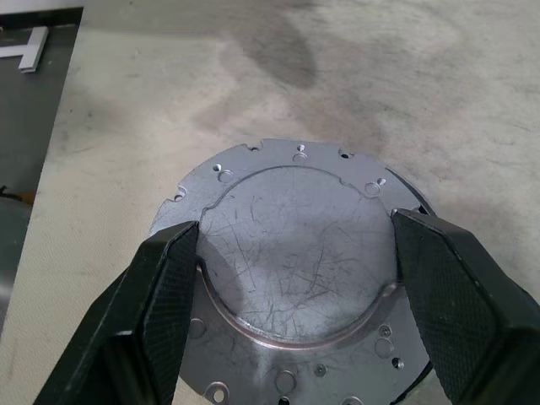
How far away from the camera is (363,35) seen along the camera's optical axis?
0.690 ft

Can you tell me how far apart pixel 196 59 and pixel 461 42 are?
164 millimetres

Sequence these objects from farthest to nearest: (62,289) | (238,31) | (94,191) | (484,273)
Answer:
(238,31)
(94,191)
(62,289)
(484,273)

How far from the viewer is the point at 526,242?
14.0cm

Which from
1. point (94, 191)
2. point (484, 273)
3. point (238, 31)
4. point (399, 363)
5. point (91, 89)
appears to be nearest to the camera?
point (484, 273)

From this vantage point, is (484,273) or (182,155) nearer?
(484,273)

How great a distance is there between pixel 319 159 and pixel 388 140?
0.071 meters

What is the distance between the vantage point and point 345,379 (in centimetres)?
8.4

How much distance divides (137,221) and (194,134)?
0.053m

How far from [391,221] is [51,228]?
13.7 centimetres

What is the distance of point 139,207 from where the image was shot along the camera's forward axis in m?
0.148

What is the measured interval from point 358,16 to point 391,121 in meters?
0.094

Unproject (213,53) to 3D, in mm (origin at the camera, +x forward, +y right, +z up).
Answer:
(200, -31, 89)

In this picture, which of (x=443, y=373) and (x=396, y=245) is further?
(x=396, y=245)

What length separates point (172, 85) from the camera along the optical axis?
0.186m

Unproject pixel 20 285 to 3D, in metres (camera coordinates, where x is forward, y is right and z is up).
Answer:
(0.130, -0.096, -0.033)

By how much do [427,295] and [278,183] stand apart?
53 mm

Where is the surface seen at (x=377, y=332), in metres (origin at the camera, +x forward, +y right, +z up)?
(0.088, 0.030, -0.035)

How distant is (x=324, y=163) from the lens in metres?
0.113

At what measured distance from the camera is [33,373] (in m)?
0.117

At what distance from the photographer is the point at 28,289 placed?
0.425ft

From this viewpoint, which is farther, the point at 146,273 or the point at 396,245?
the point at 396,245

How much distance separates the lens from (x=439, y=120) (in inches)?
6.85
